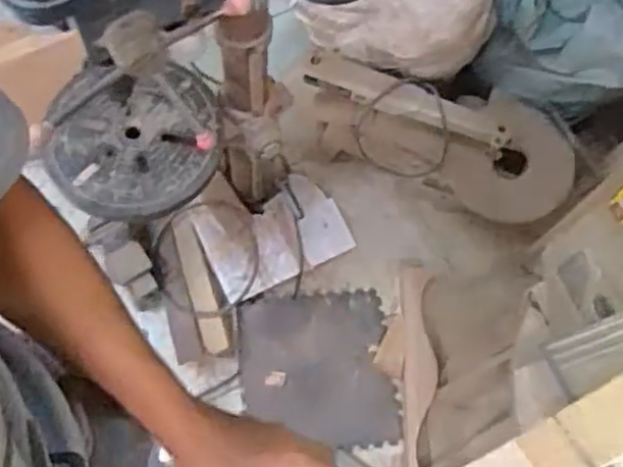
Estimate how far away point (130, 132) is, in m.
1.09
